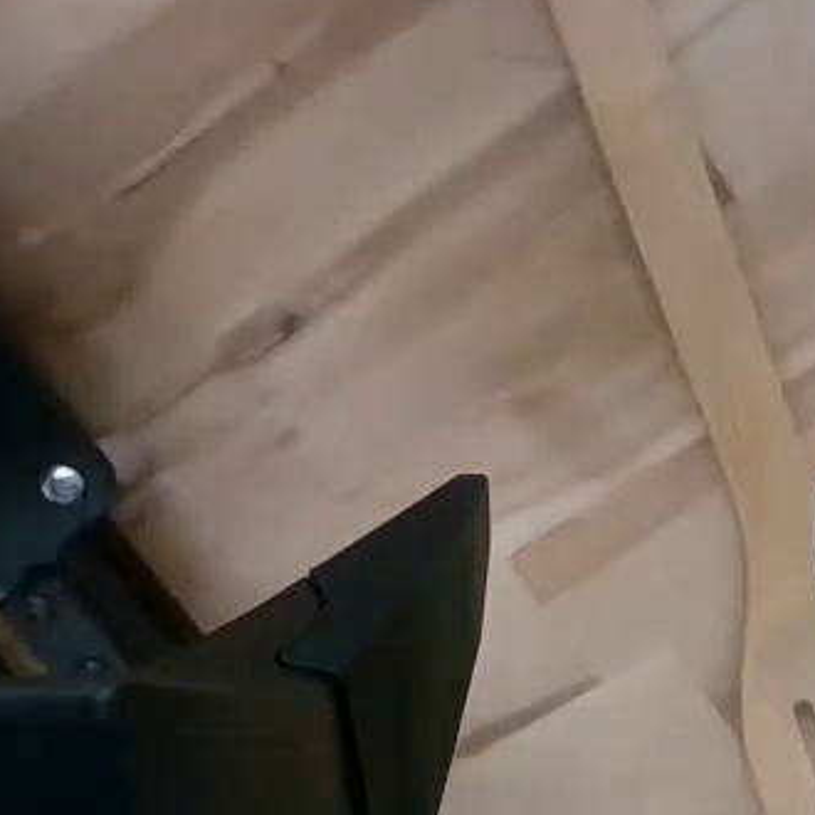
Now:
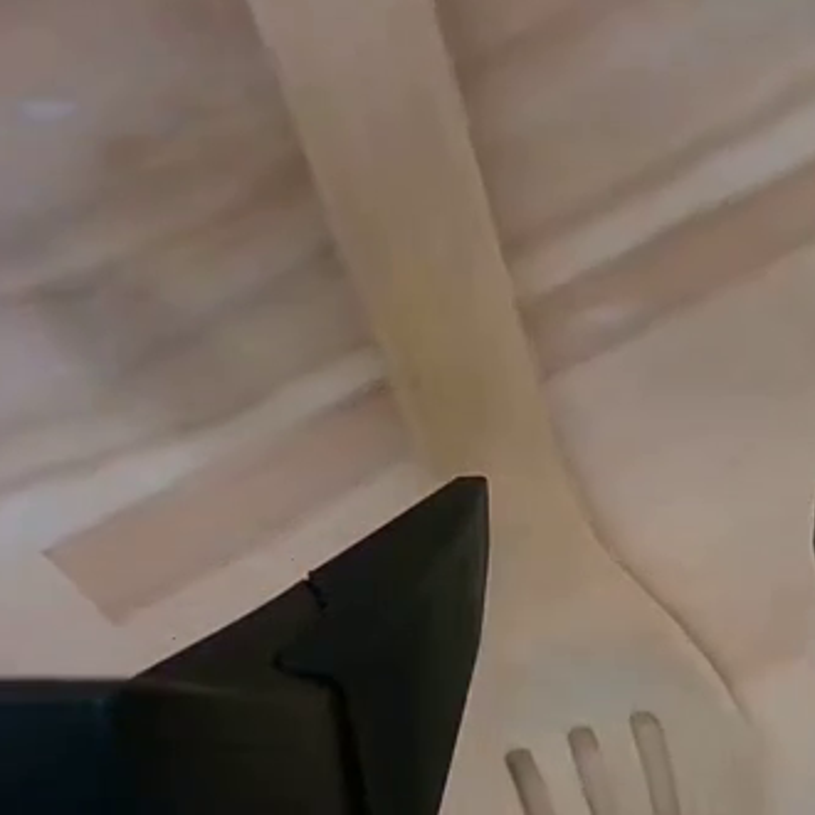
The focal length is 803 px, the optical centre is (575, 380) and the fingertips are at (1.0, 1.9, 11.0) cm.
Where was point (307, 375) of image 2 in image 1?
[658, 438]
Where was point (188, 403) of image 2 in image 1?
[591, 460]
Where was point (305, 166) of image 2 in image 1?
[660, 312]
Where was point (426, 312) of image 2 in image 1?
[729, 392]
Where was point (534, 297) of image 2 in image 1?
[792, 379]
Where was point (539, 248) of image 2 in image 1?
[793, 350]
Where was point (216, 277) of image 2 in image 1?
[609, 383]
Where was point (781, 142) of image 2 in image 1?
out of view
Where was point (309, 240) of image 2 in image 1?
[661, 356]
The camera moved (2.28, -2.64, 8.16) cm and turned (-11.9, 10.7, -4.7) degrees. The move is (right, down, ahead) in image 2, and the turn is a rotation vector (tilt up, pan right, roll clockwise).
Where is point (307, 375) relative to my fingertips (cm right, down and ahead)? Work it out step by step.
In image 1: (658, 438)
Lens distortion: small
With the camera's turn undone = (658, 438) rotated by (11.9, -10.7, 4.7) degrees = (509, 271)
Parallax in x = 509 - 307 = 202 px
Pixels from centre = 509 - 575 = -66 px
Depth = (focal length * move right - pixels from centre * move ahead) / parallax = (803 * 2.28 - (-66) * 8.16) / 202 = (1830.84 - (-538.56)) / 202 = 2369.4 / 202 = 11.7 cm
Right of the camera = (x - centre x) * depth / focal length = (307 - 575) * 11.7 / 803 = -3.9 cm
Down from the camera = (y - centre y) * depth / focal length = (375 - 380) * 11.7 / 803 = -0.1 cm
Offset = (right, down, depth) - fingertips = (-3.9, -0.1, 11.7) - (1.0, 1.9, 11.0) = (-4.9, -2.0, 0.7) cm
If I closed now, would that point be between the fingertips? maybe
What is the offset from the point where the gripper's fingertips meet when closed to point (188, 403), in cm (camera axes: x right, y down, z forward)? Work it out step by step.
In image 1: (591, 460)
Lens distortion: small
With the camera's turn undone = (591, 460) rotated by (11.9, -10.7, 4.7) degrees = (440, 287)
Parallax in x = 440 - 188 = 252 px
Pixels from centre = 440 - 575 = -135 px
Depth = (focal length * move right - pixels from centre * move ahead) / parallax = (803 * 2.28 - (-135) * 8.16) / 252 = (1830.84 - (-1101.6)) / 252 = 2932.44 / 252 = 11.6 cm
Right of the camera = (x - centre x) * depth / focal length = (188 - 575) * 11.6 / 803 = -5.6 cm
Down from the camera = (y - centre y) * depth / focal length = (403 - 380) * 11.6 / 803 = 0.3 cm
Offset = (right, down, depth) - fingertips = (-5.6, 0.3, 11.6) - (1.0, 1.9, 11.0) = (-6.6, -1.6, 0.6) cm
If I closed now, would that point be between the fingertips? no
